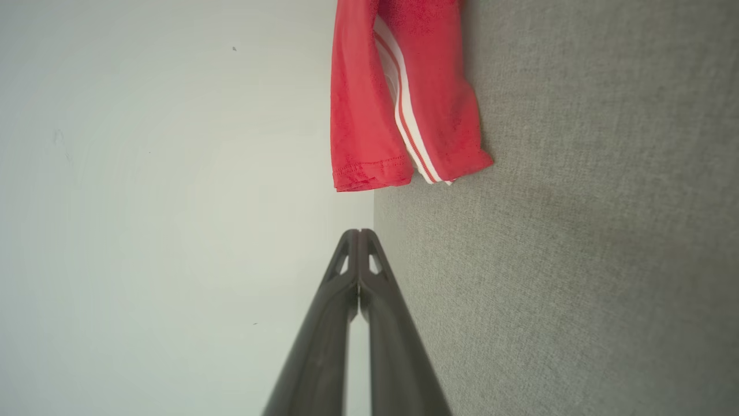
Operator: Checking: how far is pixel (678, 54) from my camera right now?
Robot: 8.9 centimeters.
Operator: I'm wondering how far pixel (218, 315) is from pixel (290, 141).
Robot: 38.5 centimeters.
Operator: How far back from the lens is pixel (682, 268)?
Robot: 9.0 centimeters.
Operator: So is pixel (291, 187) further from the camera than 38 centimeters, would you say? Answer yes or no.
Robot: Yes.
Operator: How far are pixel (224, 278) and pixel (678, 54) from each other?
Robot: 63.8 centimeters.
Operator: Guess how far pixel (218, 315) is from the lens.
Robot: 58.3 centimeters.
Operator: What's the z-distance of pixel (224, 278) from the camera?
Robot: 56.5 centimeters.
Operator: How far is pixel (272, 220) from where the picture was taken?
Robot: 55.4 centimeters.
